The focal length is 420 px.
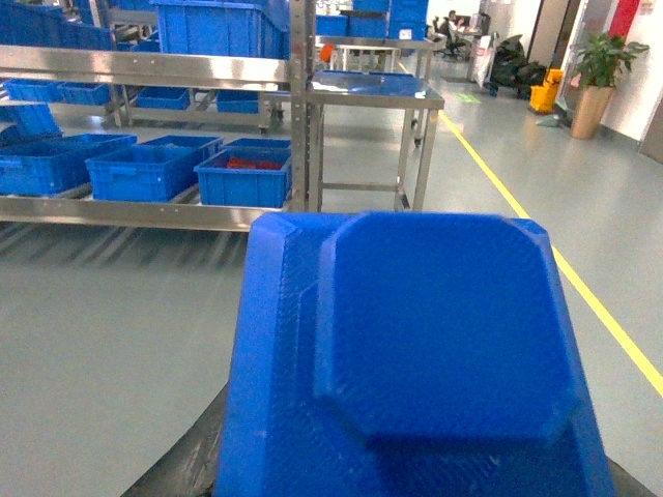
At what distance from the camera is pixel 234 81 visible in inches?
55.30

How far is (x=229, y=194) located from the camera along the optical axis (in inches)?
65.99

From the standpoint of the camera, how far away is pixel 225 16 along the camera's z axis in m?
1.336

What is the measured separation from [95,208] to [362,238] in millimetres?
1885

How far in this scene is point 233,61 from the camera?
137.6 centimetres

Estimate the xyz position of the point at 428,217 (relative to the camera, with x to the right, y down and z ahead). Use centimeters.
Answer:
(1.3, -0.6, 6.3)

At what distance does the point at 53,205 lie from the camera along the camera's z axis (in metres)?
1.655

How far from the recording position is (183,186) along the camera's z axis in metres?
1.865

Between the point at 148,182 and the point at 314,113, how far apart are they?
0.721m

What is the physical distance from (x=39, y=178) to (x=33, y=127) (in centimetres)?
72.1

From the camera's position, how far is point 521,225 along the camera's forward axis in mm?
67

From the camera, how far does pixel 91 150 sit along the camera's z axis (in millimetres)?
1918

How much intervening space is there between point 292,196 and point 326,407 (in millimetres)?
1765

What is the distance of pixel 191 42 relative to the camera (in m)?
1.369

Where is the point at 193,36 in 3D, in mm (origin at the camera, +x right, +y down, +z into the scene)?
(-481, -729, 1362)

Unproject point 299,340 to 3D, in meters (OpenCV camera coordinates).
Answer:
(-0.007, 0.013, 0.069)
